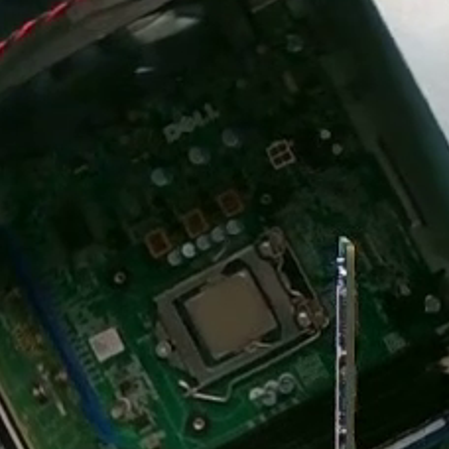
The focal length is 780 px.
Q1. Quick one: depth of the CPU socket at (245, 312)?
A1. 13.6 in

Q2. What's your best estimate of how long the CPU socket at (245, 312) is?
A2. 2.6 in

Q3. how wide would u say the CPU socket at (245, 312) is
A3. 1.9 in

